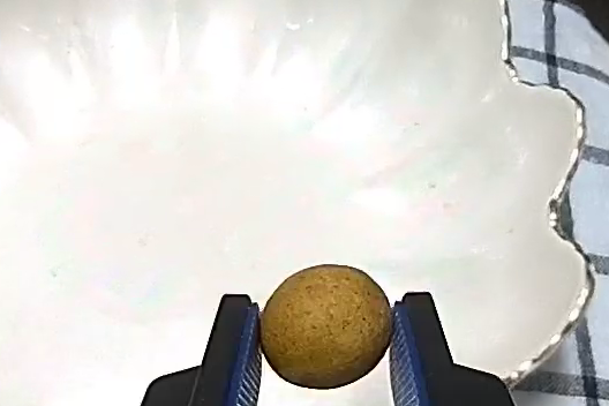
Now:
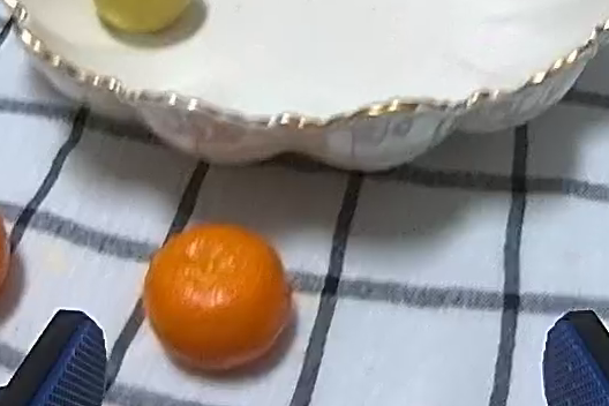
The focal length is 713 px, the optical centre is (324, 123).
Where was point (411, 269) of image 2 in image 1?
out of view
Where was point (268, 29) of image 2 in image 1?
[92, 309]
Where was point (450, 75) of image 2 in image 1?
hidden
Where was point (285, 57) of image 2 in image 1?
[113, 355]
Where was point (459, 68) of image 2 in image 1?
hidden
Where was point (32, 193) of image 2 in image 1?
out of view
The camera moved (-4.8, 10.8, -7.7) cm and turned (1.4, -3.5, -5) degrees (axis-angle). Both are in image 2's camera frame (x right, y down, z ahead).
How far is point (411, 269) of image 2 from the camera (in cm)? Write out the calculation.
Match in image 1: out of view, so can't triangulate
Depth by eye ≈ 23.9 cm
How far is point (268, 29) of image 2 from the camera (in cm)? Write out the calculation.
Match in image 1: (92, 309)
Lens distortion: too large to triangulate
Depth by eye ≈ 31.9 cm
